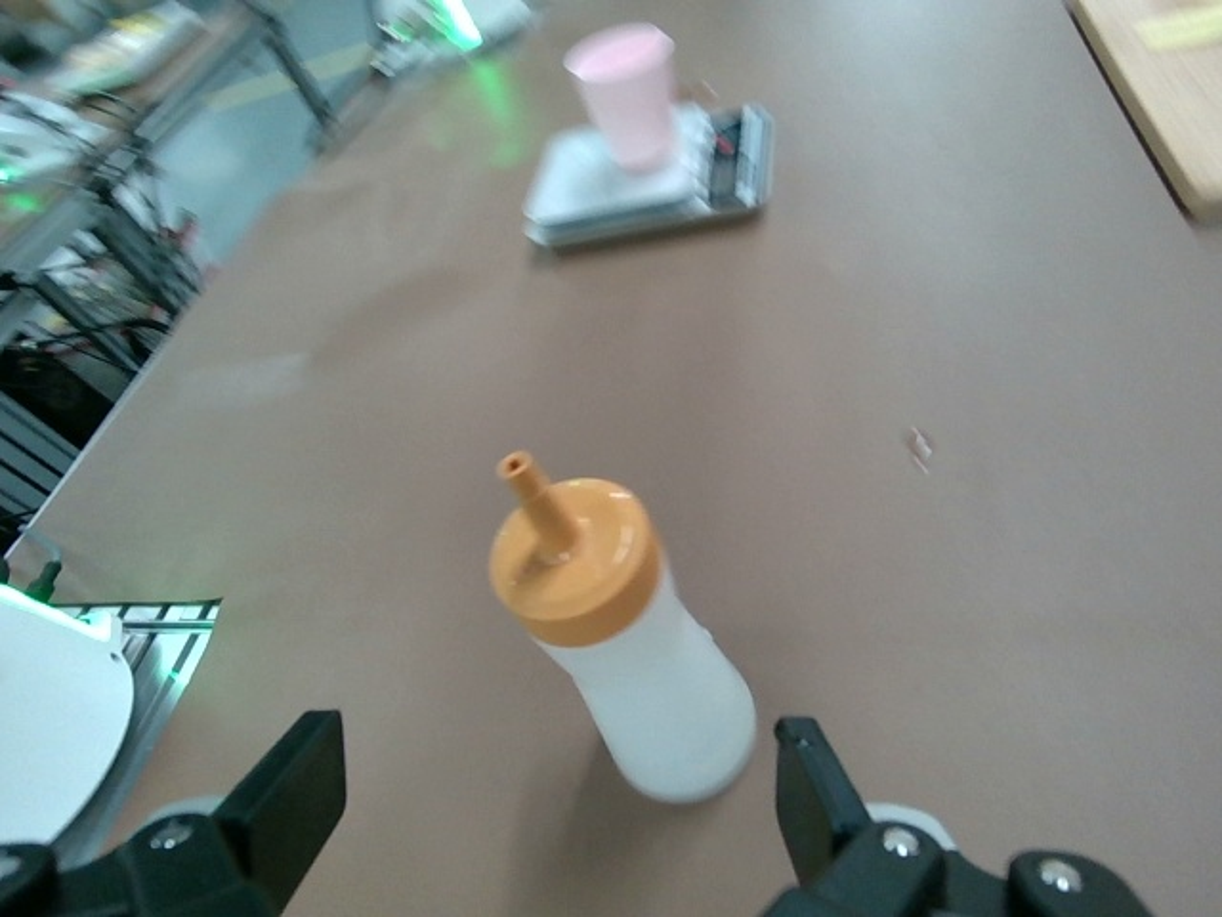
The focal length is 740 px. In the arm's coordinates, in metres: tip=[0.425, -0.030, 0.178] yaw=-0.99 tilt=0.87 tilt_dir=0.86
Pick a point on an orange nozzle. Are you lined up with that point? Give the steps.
Orange nozzle: pixel (558, 530)
Where the gripper would land if it went straight down: (733, 889)
Error right in the picture ≈ -0.011 m
Error up in the picture ≈ 0.067 m
Picture right, in the arm's axes = (cos(yaw), sin(yaw)) = (cos(-0.99), sin(-0.99)) = (0.549, -0.836)
Picture up, in the arm's axes = (-sin(yaw), cos(yaw)) = (0.836, 0.549)
Move = error right × picture right + error up × picture up = -0.011 × (0.549, -0.836) + 0.067 × (0.836, 0.549) = (0.050, 0.046) m
New position = tip + move = (0.425, -0.030) + (0.050, 0.046) = (0.475, 0.016) m
Distance to move = √(0.050² + 0.046²) = 0.068 m
Lined up (within 0.02 m)? 0.068 ≥ 0.02, so no
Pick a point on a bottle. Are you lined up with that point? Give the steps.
Bottle: pixel (579, 568)
Where the gripper would land if it went straight down: (733, 889)
Error right in the picture ≈ -0.008 m
Error up in the picture ≈ 0.059 m
Picture right, in the arm's axes = (cos(yaw), sin(yaw)) = (cos(-0.99), sin(-0.99)) = (0.549, -0.836)
Picture up, in the arm's axes = (-sin(yaw), cos(yaw)) = (0.836, 0.549)
Move = error right × picture right + error up × picture up = -0.008 × (0.549, -0.836) + 0.059 × (0.836, 0.549) = (0.045, 0.039) m
New position = tip + move = (0.425, -0.030) + (0.045, 0.039) = (0.470, 0.009) m
Distance to move = √(0.045² + 0.039²) = 0.060 m
Lined up (within 0.02 m)? 0.060 ≥ 0.02, so no
